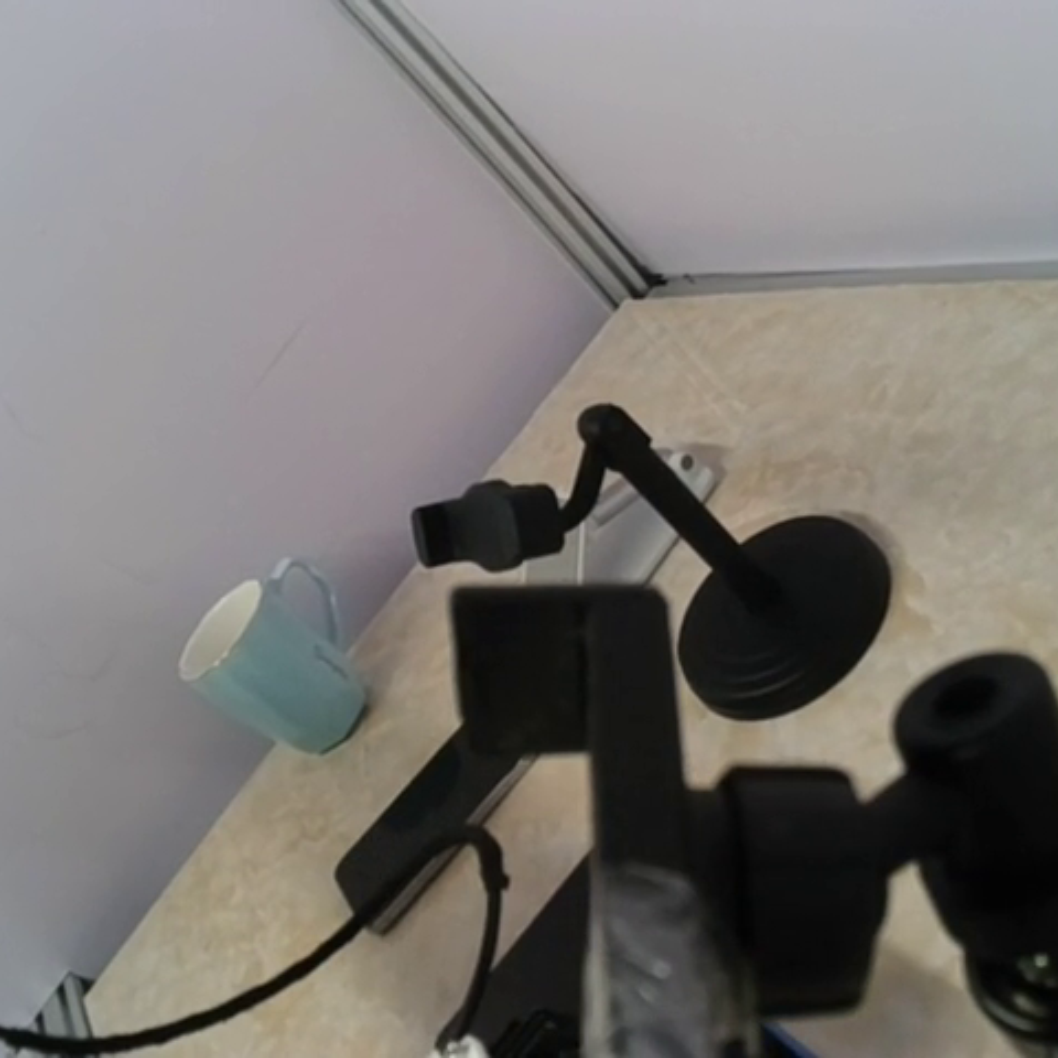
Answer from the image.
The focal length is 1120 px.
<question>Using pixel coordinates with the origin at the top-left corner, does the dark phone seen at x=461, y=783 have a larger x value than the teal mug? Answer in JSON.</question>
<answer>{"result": "yes"}</answer>
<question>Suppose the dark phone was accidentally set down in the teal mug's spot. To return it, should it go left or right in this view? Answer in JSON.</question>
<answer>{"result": "right"}</answer>
